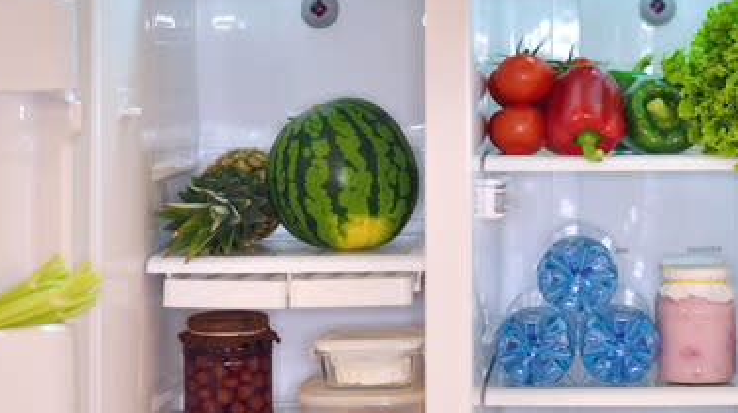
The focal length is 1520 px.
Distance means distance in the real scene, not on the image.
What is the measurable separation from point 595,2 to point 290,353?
919 millimetres

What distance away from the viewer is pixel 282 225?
2.88 m

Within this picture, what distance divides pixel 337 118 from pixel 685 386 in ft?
2.56

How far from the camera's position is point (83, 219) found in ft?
7.87

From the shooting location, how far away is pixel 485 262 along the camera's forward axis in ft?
9.35

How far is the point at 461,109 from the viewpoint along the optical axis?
2.46 metres

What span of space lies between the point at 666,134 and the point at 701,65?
15cm

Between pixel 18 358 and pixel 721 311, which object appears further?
pixel 721 311

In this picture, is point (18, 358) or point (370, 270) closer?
point (18, 358)

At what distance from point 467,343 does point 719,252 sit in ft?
2.36

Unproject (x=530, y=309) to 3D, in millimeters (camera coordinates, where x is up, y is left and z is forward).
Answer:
(-193, -301, 2824)

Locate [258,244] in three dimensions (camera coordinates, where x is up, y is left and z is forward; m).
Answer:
(-0.07, 0.20, 2.87)

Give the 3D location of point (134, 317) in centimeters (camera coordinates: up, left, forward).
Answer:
(-19, 40, 267)

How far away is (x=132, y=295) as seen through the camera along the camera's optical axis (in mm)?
2653

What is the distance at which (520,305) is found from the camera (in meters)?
2.93

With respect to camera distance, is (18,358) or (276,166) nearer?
(18,358)

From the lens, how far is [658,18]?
2.96 m

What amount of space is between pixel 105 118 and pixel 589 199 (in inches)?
40.0

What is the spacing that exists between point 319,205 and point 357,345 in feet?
0.84

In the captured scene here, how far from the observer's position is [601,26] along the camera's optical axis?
2.97m

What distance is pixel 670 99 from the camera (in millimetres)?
2666
